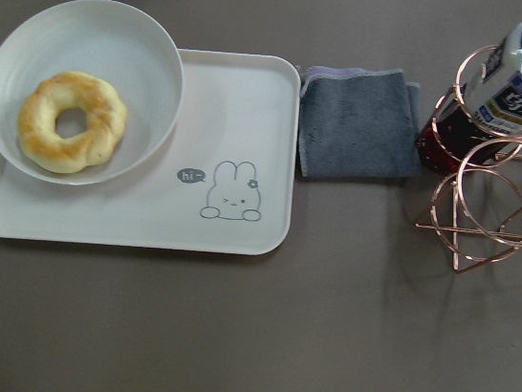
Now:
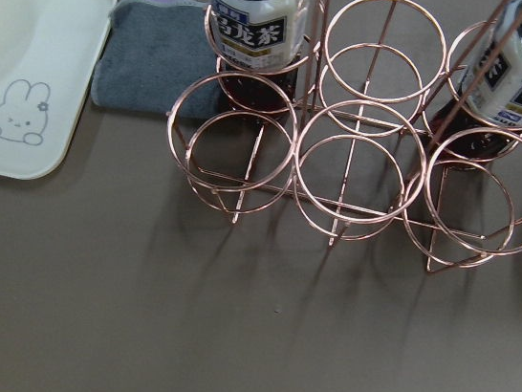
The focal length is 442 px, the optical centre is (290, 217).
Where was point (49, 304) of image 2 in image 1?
[307, 369]
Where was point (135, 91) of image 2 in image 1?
[339, 159]
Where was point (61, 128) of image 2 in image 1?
[276, 202]
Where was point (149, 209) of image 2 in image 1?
[375, 267]
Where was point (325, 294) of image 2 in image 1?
out of view
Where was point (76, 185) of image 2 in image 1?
[302, 253]
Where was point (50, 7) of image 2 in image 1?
[234, 90]
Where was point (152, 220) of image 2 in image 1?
[380, 276]
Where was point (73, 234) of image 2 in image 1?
[311, 300]
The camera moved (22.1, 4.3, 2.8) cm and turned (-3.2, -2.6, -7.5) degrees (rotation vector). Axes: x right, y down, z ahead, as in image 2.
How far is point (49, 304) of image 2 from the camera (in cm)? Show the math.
Same point in image 1: (307, 369)
Lens distortion: small
Corrected for the turn = (307, 369) rotated by (3.2, 2.6, 7.5) degrees = (309, 344)
Parallax in x = 309 - 49 = 260 px
Pixels from centre = 309 - 290 = 19 px
Depth = (focal length * move right - pixels from centre * move ahead) / parallax = (442 * 22.1 - 19 * 2.8) / 260 = (9768.2 - 53.2) / 260 = 9715 / 260 = 37.4 cm
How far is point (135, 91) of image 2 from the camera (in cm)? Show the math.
Same point in image 1: (339, 159)
Lens distortion: small
Corrected for the turn = (339, 159) rotated by (3.2, 2.6, 7.5) degrees = (369, 142)
Parallax in x = 369 - 135 = 234 px
Pixels from centre = 369 - 290 = 79 px
Depth = (focal length * move right - pixels from centre * move ahead) / parallax = (442 * 22.1 - 79 * 2.8) / 234 = (9768.2 - 221.2) / 234 = 9547 / 234 = 40.8 cm
